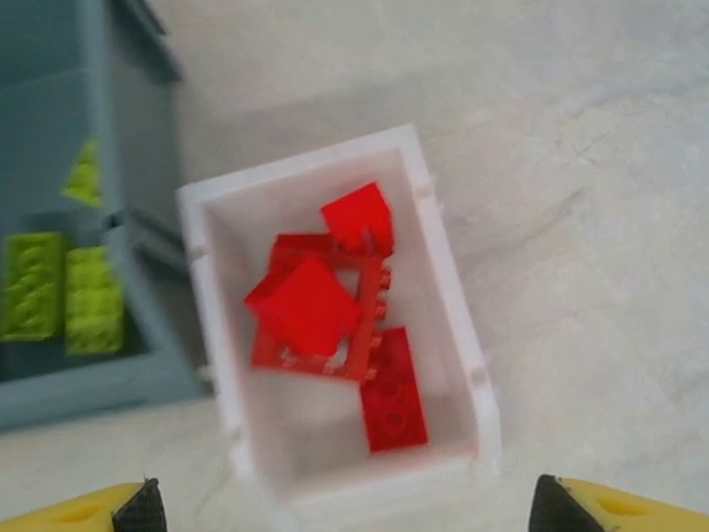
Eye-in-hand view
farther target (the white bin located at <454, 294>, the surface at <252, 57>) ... surface at <252, 57>
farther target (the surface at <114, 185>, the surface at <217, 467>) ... surface at <217, 467>
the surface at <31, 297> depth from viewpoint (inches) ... 13.0
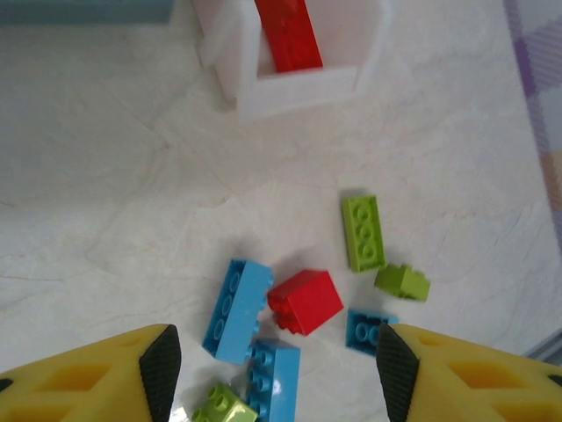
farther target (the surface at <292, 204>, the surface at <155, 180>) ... surface at <292, 204>
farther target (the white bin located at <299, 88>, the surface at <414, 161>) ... surface at <414, 161>
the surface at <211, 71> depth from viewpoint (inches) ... 10.2
